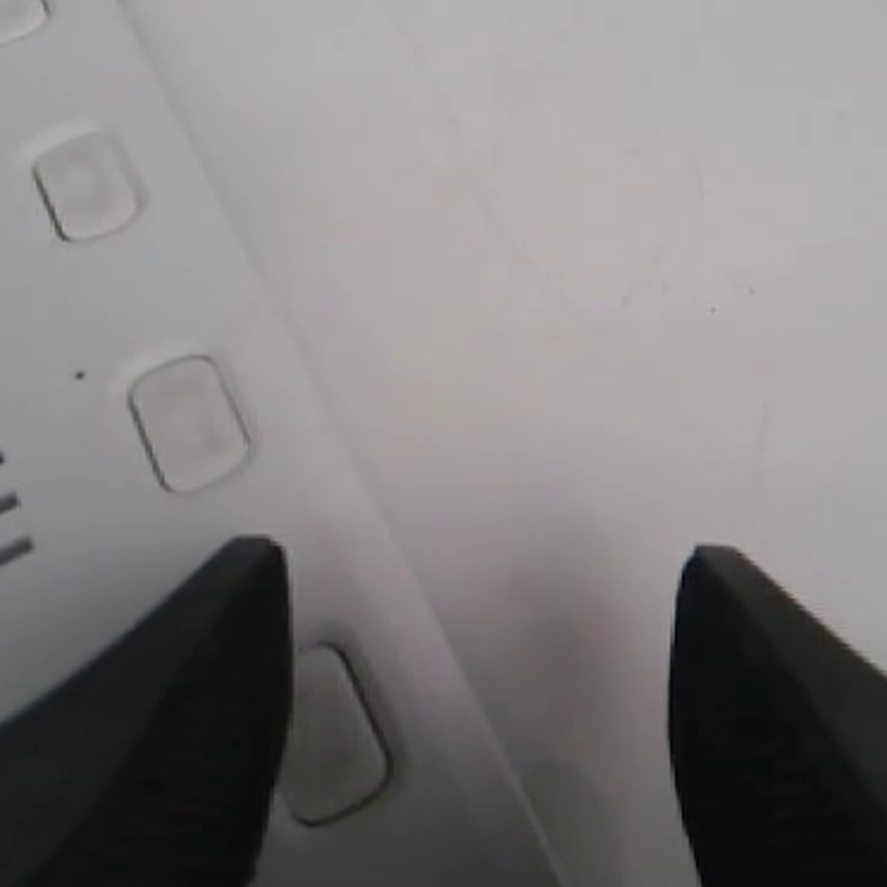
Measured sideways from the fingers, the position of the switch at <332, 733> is 1.5 cm to the left.
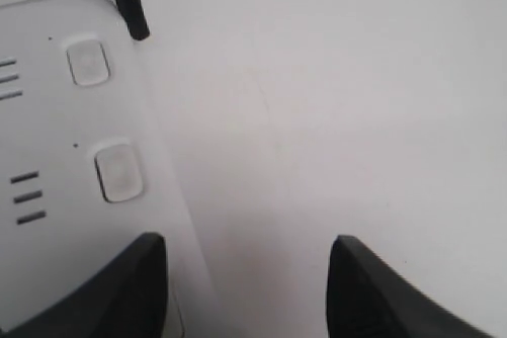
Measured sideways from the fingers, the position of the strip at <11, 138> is 6.8 cm to the left.
